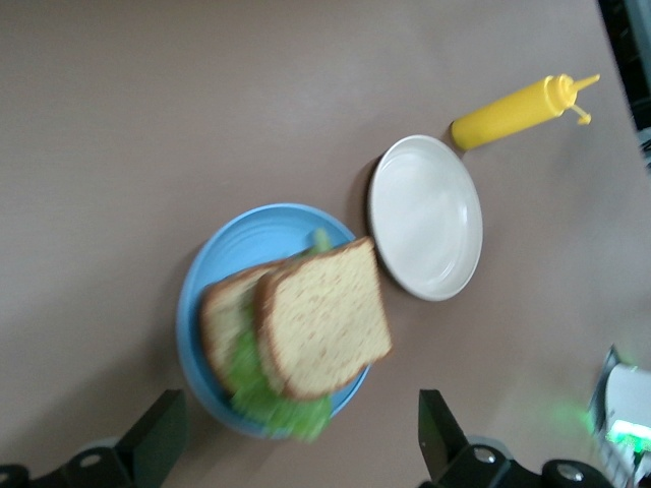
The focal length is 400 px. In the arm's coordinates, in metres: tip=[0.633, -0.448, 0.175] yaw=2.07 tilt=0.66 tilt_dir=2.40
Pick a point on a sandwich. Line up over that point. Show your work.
Sandwich: at (326, 324)
Spot straight below the gripper: (186, 352)
Error right in the picture ~ 0.096 m
Error up in the picture ~ 0.018 m
Picture right, in the arm's axes = (cos(yaw), sin(yaw)) = (cos(2.07), sin(2.07)) = (-0.479, 0.878)
Picture up, in the arm's axes = (-sin(yaw), cos(yaw)) = (-0.878, -0.479)
Move = error right * picture right + error up * picture up = 0.096 * (-0.479, 0.878) + 0.018 * (-0.878, -0.479) = (-0.062, 0.076) m
Target = tip + move = (0.633, -0.448) + (-0.062, 0.076) = (0.571, -0.372) m
Length of the move = sqrt((-0.062)**2 + 0.076**2) = 0.098 m
Lined up already (within 0.02 m)? 0.098 >= 0.02, so no
